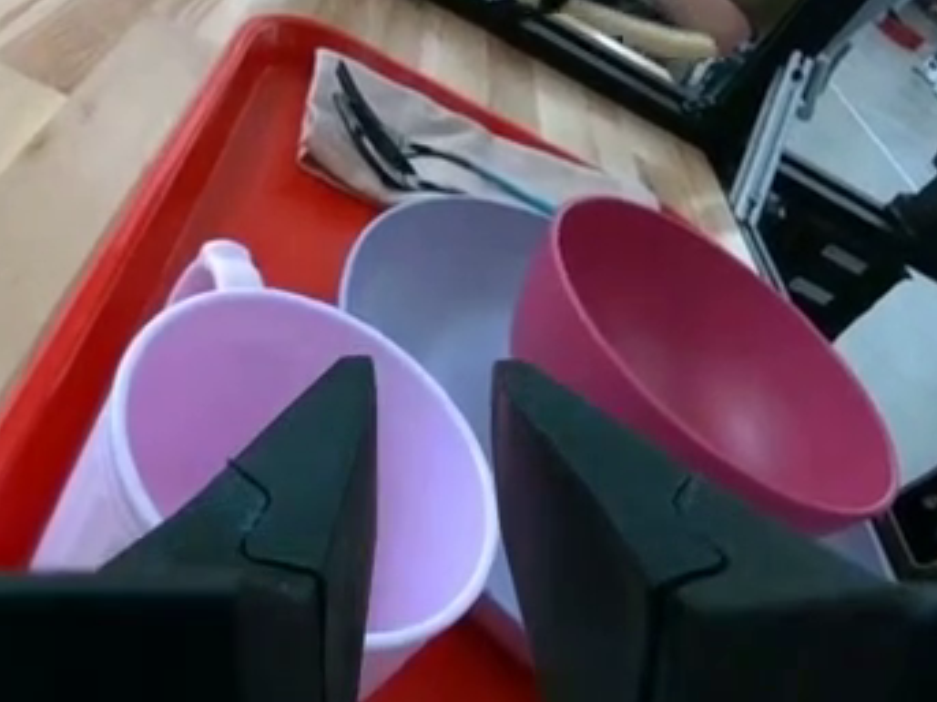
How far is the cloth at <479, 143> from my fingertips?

It's 0.425m.

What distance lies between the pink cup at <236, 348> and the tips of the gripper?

Close to 0.110m.

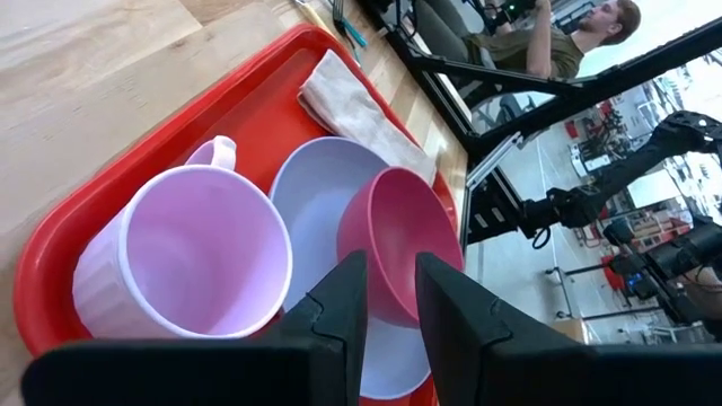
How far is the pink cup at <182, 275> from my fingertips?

It's 0.182m.

